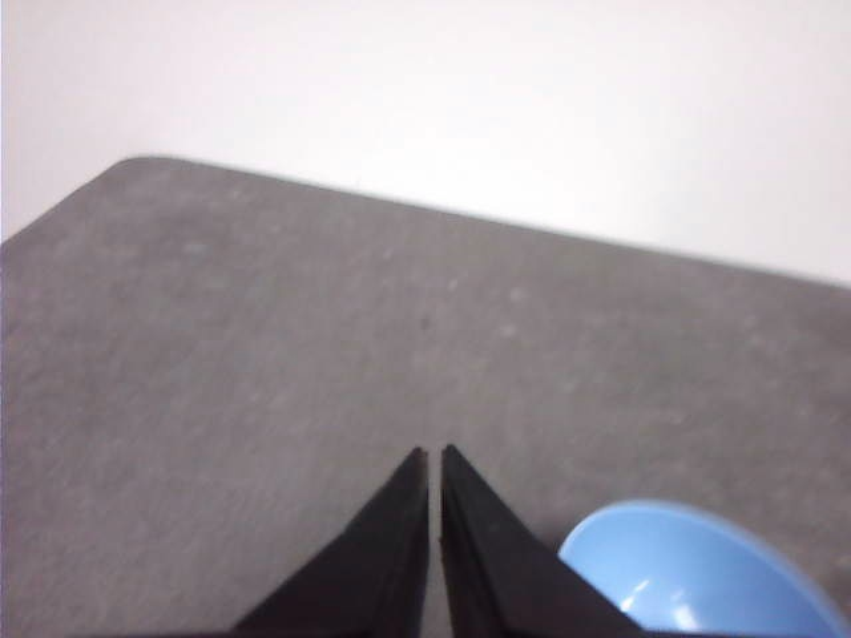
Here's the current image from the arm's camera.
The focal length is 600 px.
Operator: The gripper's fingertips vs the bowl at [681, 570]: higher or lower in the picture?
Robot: higher
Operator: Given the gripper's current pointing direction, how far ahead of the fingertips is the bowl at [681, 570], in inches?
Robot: approx. 5.5 in
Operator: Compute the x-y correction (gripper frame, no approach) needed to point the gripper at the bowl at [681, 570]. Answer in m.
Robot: 0.124 m right, 0.157 m down
